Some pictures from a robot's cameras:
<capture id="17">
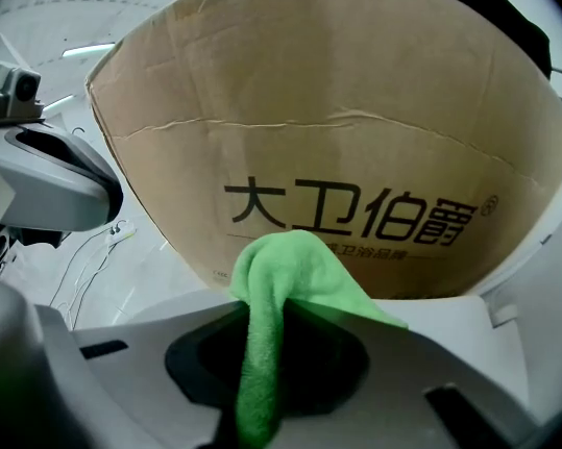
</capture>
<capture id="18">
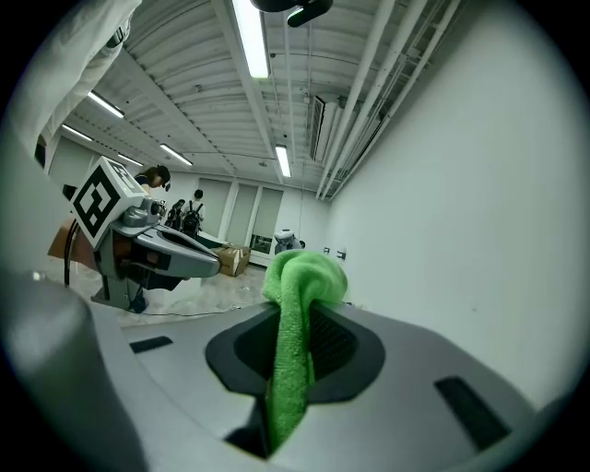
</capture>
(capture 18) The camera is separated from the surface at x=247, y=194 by 391.1 centimeters.
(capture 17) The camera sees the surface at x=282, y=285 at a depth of 10.3 centimeters.
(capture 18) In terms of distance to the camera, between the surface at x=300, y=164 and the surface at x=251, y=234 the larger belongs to the surface at x=251, y=234.
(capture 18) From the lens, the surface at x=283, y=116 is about 173.1 centimeters away.
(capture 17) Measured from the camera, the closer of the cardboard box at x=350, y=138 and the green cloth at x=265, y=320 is the green cloth.
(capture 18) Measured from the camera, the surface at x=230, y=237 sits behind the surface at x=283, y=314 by 371.5 centimeters.
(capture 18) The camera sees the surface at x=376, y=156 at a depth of 139.4 centimeters.
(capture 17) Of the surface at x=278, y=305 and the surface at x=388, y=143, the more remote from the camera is the surface at x=388, y=143.
